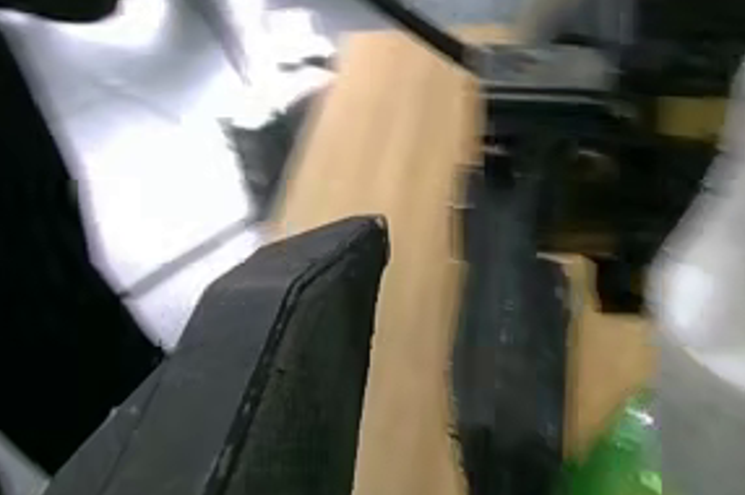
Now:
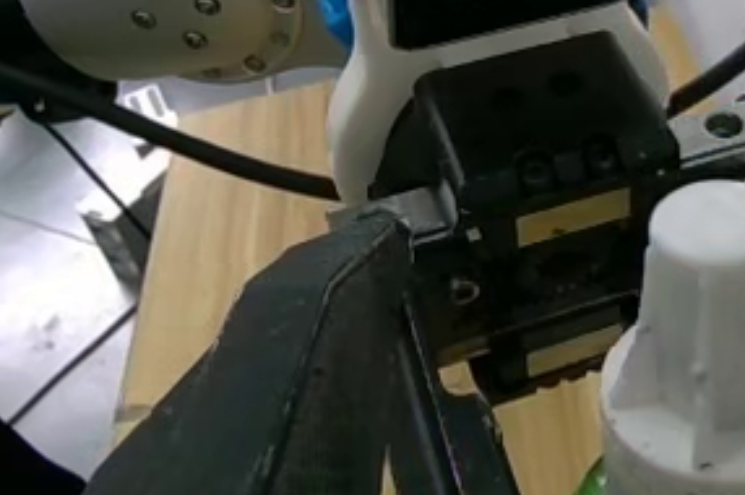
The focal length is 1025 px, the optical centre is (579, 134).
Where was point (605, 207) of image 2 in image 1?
out of view
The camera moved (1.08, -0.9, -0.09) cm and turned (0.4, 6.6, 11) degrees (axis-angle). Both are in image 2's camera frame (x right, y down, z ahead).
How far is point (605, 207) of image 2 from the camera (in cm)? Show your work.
Match in image 1: out of view, so can't triangulate
Depth by eye ≈ 15.2 cm
